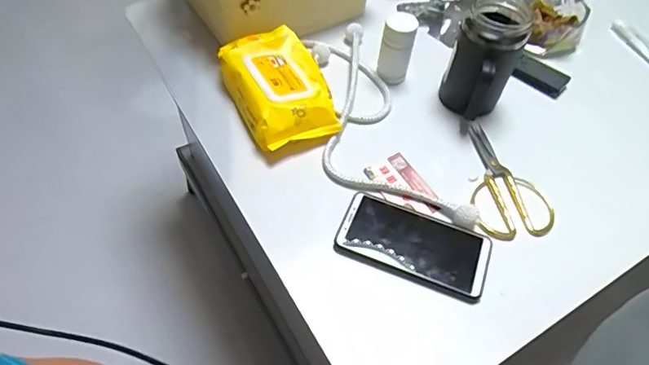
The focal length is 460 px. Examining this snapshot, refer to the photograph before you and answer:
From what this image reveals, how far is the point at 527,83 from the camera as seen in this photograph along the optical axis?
0.639m

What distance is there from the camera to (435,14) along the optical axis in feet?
2.379

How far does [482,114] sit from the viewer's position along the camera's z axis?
1.946ft

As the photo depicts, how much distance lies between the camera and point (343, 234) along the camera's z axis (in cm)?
49.3

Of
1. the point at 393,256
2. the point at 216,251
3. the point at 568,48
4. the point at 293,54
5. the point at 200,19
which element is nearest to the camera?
the point at 393,256

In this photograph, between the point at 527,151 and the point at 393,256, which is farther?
the point at 527,151

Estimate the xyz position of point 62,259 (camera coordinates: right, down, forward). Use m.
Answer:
(-1.070, 0.315, 1.890)

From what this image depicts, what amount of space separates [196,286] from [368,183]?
0.925 m

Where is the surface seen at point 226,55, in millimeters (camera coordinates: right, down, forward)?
(-125, -162, 591)

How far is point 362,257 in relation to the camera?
483mm

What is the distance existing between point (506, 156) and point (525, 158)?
2.9 centimetres

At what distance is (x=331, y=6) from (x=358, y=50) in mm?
82

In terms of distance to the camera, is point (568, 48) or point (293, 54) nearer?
point (293, 54)

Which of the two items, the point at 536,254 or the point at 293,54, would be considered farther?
the point at 293,54

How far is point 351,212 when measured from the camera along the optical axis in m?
0.507

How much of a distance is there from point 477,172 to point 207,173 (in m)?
0.631

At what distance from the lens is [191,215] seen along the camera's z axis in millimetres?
1200

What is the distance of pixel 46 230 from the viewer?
6.484ft

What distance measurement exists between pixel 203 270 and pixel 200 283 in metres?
0.050

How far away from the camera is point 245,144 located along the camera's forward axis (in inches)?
22.09

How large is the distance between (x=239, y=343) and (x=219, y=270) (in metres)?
0.200

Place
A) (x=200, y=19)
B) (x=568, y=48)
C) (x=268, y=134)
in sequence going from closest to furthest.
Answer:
(x=268, y=134)
(x=568, y=48)
(x=200, y=19)

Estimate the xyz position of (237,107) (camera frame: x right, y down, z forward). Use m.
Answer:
(-0.108, -0.093, 0.575)
